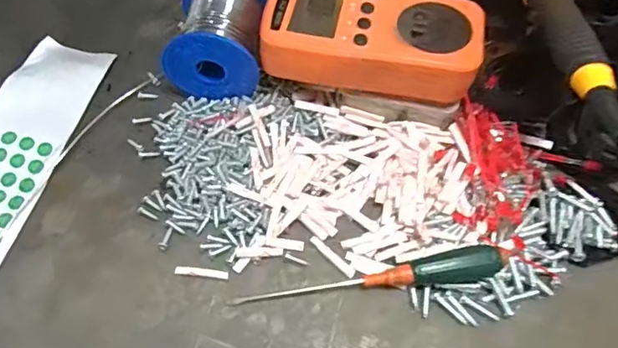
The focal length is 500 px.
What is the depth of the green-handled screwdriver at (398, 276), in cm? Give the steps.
Edge pixels: (230, 305), (507, 258)
Physical size parallel to the image plane ≈ 15.3 cm
Size in pixels = √((507 − 230)² + (305 − 258)²) = 281 px
Depth = focal length × physical size / size in pixels = 500 × 15.3 / 281 = 27.2 cm
